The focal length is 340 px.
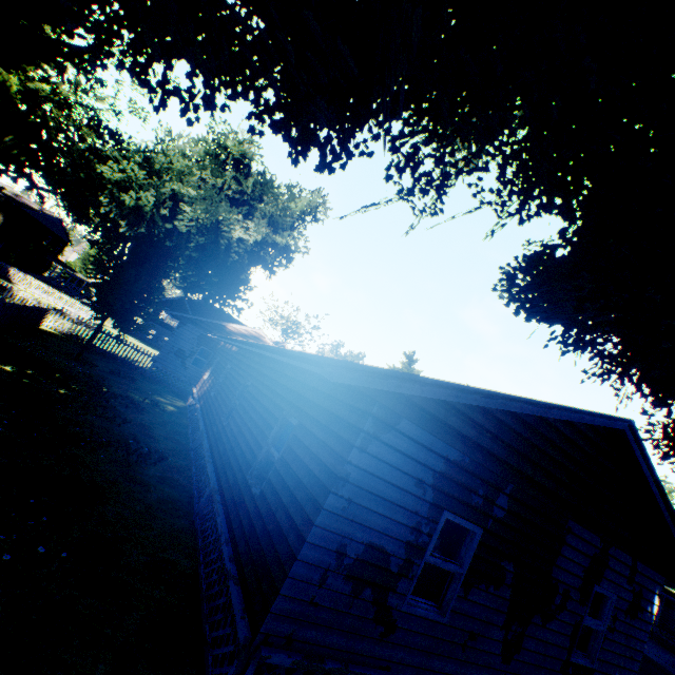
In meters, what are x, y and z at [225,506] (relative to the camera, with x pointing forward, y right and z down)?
(7.33, -2.44, 3.68)

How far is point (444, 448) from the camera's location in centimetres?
546

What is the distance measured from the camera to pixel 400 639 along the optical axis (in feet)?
17.1

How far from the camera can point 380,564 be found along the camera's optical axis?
197 inches

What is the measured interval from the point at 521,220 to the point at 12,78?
29.9m

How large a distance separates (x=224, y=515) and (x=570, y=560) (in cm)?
724

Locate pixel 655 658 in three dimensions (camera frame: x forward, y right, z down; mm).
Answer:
(23391, 22038, 22258)

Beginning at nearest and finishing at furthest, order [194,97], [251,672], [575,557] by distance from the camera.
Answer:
[251,672] < [194,97] < [575,557]

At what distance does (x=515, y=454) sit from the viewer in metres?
6.17

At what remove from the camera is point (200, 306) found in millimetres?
60906

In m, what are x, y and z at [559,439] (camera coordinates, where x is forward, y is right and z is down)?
(6.70, 4.40, 2.02)

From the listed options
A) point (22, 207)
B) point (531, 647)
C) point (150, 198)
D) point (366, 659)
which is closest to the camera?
point (366, 659)

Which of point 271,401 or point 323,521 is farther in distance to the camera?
point 271,401

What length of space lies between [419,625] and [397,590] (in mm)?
843

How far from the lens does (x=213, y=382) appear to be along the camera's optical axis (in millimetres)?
17328

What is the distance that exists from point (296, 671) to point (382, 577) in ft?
5.32

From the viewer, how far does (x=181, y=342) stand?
23797mm

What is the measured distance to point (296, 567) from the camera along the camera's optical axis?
175 inches

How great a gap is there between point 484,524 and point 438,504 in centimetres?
120

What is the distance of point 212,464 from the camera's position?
971cm

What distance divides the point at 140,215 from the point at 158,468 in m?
33.6

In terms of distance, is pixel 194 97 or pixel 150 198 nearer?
pixel 194 97
